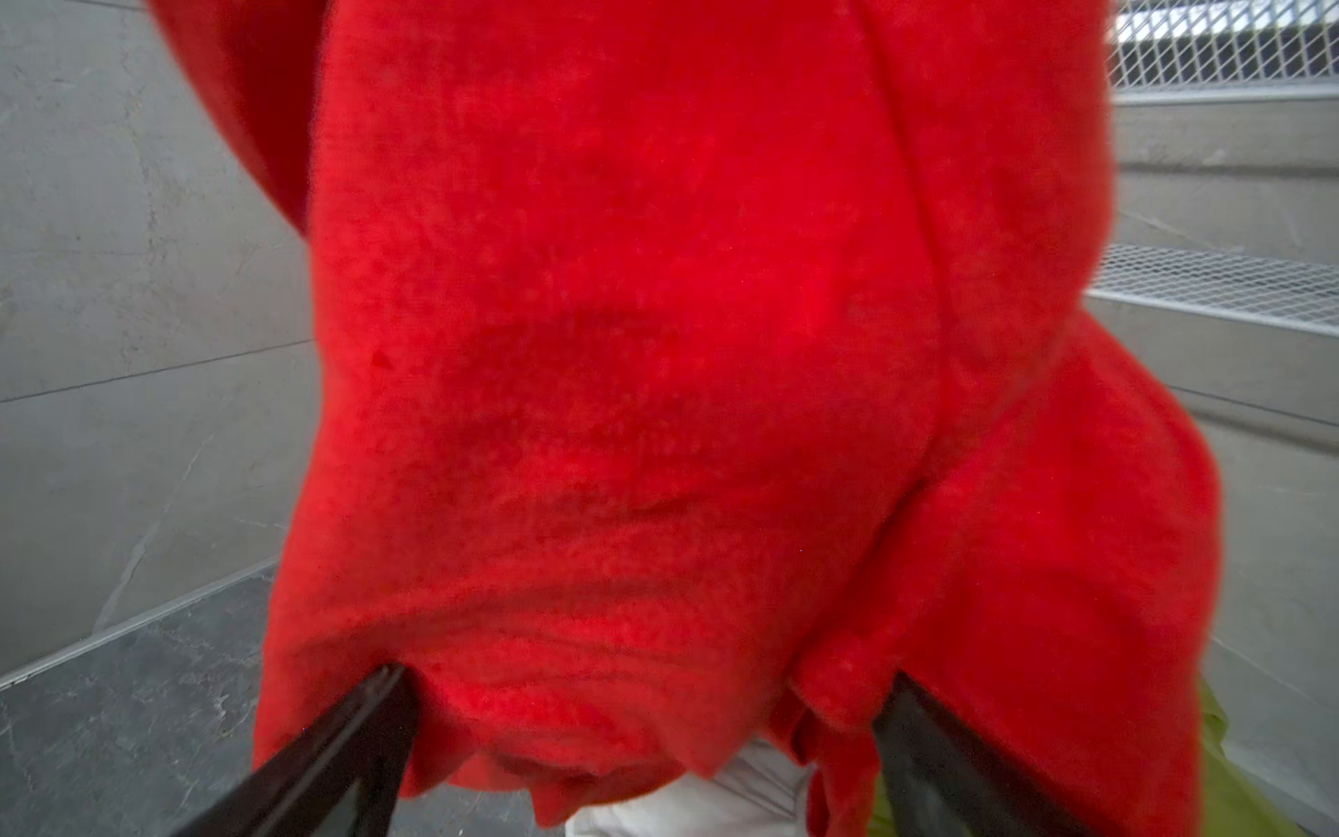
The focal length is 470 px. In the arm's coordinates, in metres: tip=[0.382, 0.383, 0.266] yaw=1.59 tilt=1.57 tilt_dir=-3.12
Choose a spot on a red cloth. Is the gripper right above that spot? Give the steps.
Red cloth: at (746, 446)
Spot straight below the gripper: (636, 683)
Error right in the picture: about 0.014 m
Error up in the picture: about -0.004 m
Picture right, in the arm's axes = (cos(yaw), sin(yaw)) = (cos(1.59), sin(1.59)) = (-0.019, 1.000)
Picture up, in the arm's axes = (-sin(yaw), cos(yaw)) = (-1.000, -0.019)
Move = error right * picture right + error up * picture up = 0.014 * (-0.019, 1.000) + (-0.004) * (-1.000, -0.019) = (0.004, 0.014) m
Goal = tip + move = (0.382, 0.383) + (0.004, 0.014) = (0.386, 0.397) m
Length of the move = sqrt(0.004^2 + 0.014^2) = 0.015 m
Lined up (within 0.02 m)? 0.015 < 0.02, so yes
